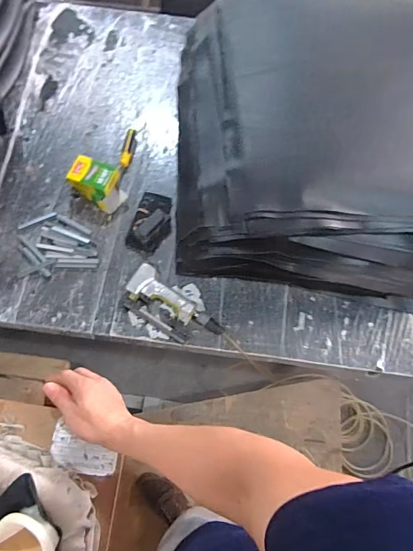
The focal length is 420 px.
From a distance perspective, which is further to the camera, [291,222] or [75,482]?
[291,222]

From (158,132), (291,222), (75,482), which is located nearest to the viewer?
(75,482)

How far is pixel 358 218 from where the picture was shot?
798mm

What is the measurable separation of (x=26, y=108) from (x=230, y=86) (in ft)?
2.109

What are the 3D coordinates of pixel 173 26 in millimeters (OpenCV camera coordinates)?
(-108, -764, 1352)

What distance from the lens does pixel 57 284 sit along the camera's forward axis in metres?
1.000

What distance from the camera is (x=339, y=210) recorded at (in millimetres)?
791

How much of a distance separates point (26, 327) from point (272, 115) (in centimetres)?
72.3

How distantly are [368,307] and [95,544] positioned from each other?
31.55 inches

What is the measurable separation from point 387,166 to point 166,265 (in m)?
0.521

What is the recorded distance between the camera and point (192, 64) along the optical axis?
3.255ft

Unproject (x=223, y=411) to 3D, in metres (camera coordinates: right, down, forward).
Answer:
(0.055, 0.476, 1.419)

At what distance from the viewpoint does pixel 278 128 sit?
0.851 metres

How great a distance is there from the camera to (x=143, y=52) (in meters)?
1.310

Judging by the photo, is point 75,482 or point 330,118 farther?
point 330,118

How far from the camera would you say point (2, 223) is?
105.4 cm

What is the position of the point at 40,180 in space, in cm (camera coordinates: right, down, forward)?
(-45.2, -25.5, 111.6)

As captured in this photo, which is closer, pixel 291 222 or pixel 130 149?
pixel 291 222

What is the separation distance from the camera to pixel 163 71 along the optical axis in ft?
4.244

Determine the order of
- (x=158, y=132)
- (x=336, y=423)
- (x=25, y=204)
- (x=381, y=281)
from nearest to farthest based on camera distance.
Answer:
(x=381, y=281) < (x=25, y=204) < (x=158, y=132) < (x=336, y=423)

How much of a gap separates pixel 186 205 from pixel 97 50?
713mm

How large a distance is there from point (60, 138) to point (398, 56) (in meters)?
0.843

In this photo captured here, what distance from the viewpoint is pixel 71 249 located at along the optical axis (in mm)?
1039
